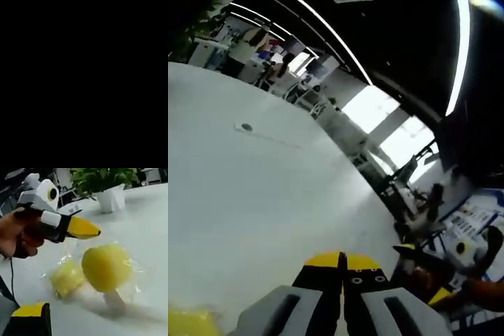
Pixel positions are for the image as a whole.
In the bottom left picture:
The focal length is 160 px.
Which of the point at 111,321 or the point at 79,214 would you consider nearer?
the point at 111,321

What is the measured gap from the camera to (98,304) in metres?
0.309

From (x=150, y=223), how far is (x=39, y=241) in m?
0.385

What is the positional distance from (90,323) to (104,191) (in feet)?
2.083

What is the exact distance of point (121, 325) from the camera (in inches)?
9.56

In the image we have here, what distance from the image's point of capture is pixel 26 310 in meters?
0.102

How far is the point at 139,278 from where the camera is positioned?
315 mm

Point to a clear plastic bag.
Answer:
(122, 283)

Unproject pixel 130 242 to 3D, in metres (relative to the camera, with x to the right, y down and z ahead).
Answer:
(0.138, -0.028, 0.460)

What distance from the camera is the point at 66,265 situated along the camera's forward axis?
0.416 m

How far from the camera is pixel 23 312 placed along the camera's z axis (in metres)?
0.098

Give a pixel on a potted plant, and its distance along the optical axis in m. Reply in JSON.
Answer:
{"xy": [100, 177], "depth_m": 0.711}

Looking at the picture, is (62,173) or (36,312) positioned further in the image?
(62,173)

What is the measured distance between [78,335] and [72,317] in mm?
51

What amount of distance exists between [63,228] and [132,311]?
0.178 meters

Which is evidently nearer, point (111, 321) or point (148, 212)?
point (111, 321)

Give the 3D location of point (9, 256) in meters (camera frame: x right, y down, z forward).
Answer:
(-0.158, 0.012, 0.306)

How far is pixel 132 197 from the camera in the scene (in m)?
0.944

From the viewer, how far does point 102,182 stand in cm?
72.5
